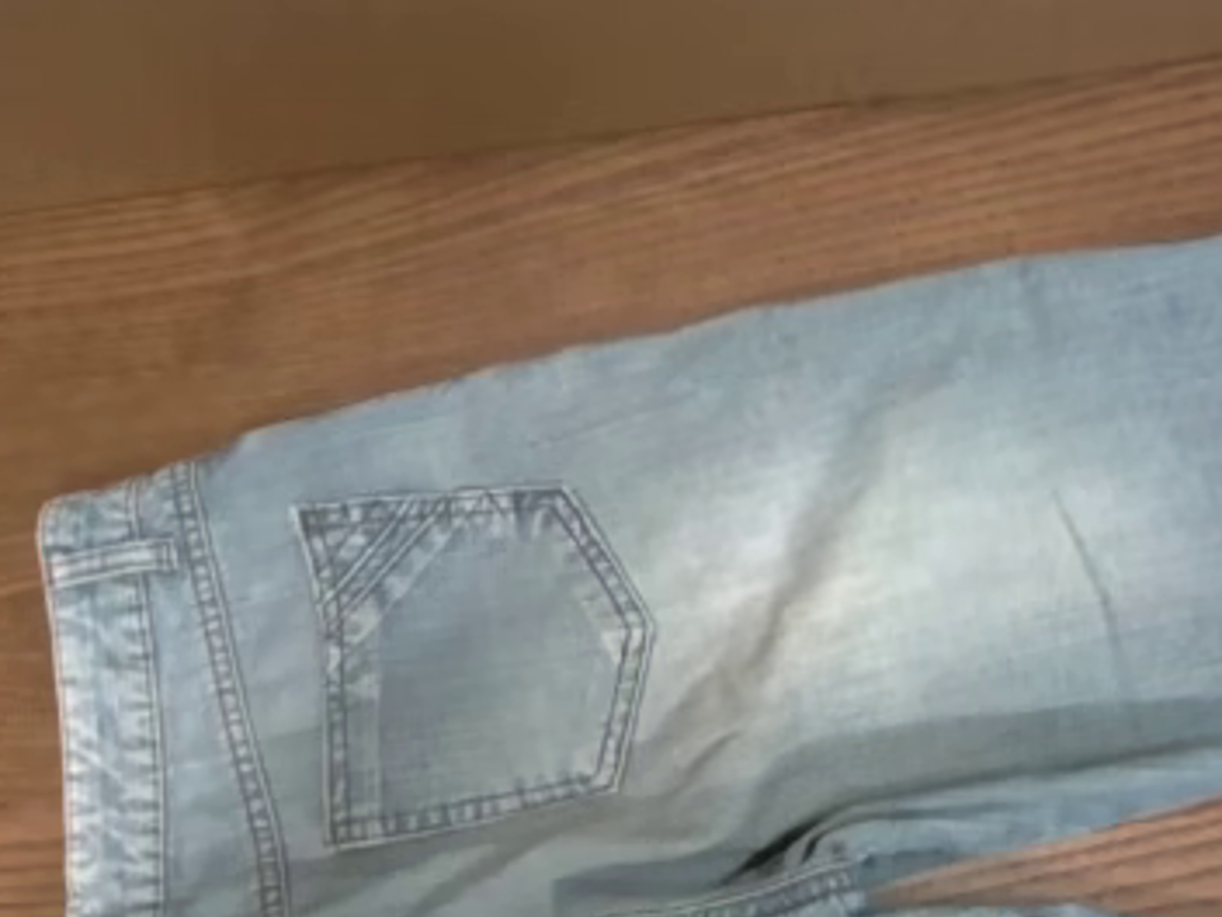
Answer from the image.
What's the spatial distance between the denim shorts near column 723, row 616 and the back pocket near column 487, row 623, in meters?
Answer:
~0.090 meters
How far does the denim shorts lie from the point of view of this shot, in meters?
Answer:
0.429 meters from the camera.
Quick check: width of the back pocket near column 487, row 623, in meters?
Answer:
Close to 0.126 meters.
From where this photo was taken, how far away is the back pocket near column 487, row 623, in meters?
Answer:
Its depth is about 0.438 meters.
